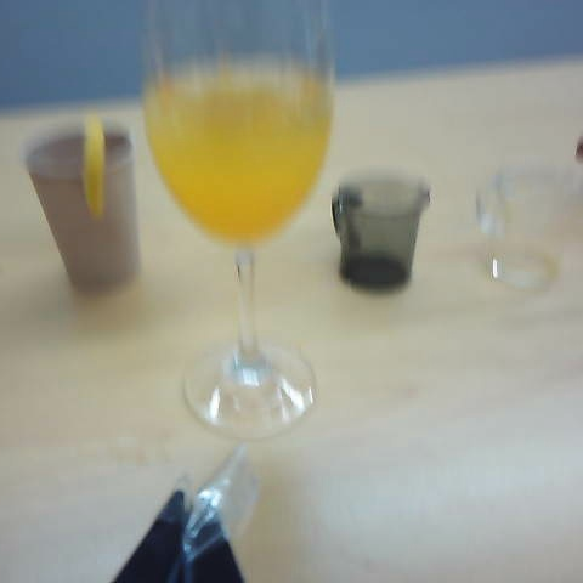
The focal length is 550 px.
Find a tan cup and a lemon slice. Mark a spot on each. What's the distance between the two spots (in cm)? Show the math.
Tan cup: at (100, 248), depth ≈ 36.9 cm
Lemon slice: at (94, 128), depth ≈ 30.6 cm
Offset in the image plane ≈ 6.3 cm
Depth offset = 36.9 - 30.6 = 6.3 cm
Total distance = √(offset in the image plane² + depth offset²) = √(6.3² + 6.3²) = 8.9 cm
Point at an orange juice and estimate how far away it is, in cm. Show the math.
Location: (237, 134)
Edge pixels: (238, 68), (238, 243)
Apparent span = 243 - 68 = 175 px
Actual span ≈ 7.0 cm
Distance from the camera = focal length · actual span / apparent span = 550 · 7.0 / 175 = 22.0 cm
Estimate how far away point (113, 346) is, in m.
0.343
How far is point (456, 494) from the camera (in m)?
0.253
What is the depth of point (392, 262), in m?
0.366
